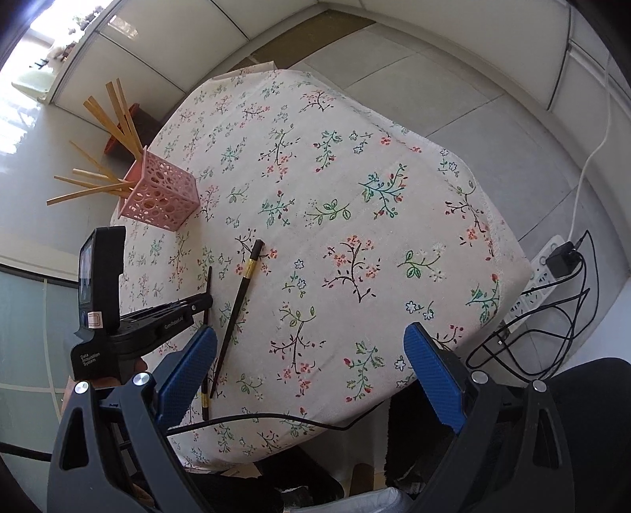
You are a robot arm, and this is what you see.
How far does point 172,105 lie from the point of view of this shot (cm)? Looks like 90.2 centimetres.
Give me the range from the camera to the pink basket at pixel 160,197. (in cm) Close to 26.4 centimetres.
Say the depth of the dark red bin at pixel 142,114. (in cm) Maybe 69.9 centimetres.
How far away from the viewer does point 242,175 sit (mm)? 287 millimetres, roughly.
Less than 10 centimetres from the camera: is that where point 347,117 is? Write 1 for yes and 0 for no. 0
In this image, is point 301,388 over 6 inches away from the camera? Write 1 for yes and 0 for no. 1
